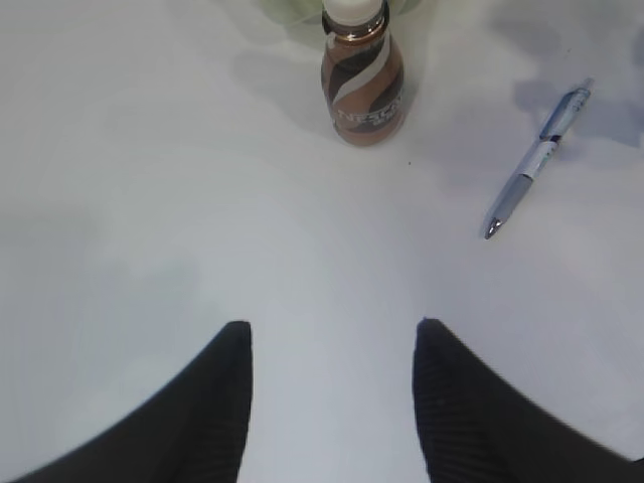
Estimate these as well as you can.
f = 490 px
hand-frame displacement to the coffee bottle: Right by 21 millimeters, up by 51 millimeters, forward by 214 millimeters.
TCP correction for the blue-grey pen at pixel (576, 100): Right by 189 millimeters, up by 25 millimeters.
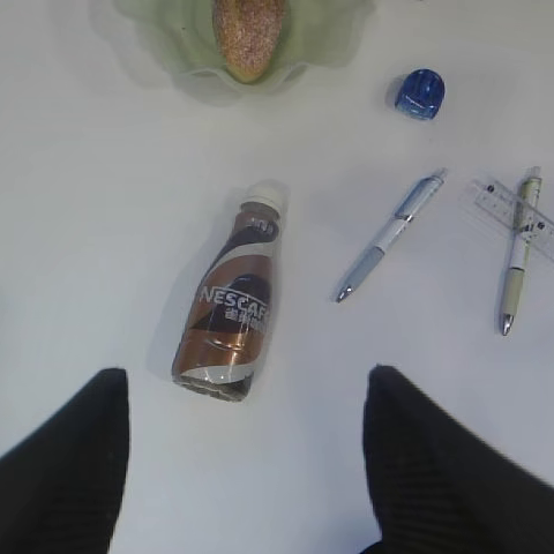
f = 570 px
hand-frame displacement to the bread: Right by 4 millimeters, up by 83 millimeters, forward by 395 millimeters.
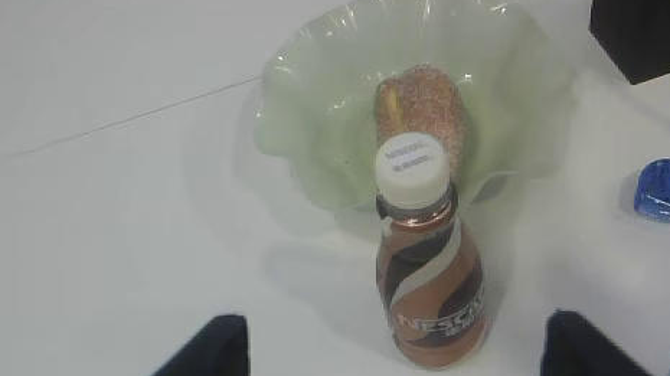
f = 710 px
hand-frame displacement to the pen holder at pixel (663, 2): Right by 180 millimeters, up by 12 millimeters, forward by 379 millimeters.
